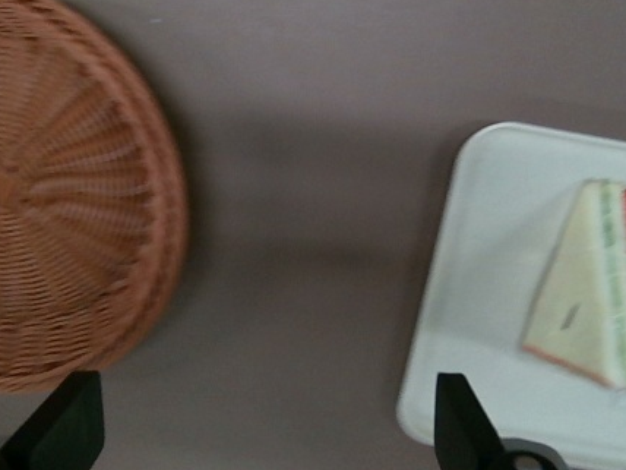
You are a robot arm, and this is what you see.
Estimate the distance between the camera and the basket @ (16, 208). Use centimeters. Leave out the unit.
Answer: 41.9
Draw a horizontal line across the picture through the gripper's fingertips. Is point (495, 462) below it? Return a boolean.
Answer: true
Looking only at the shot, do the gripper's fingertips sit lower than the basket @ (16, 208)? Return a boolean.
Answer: true
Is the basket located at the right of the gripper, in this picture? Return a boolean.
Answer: false
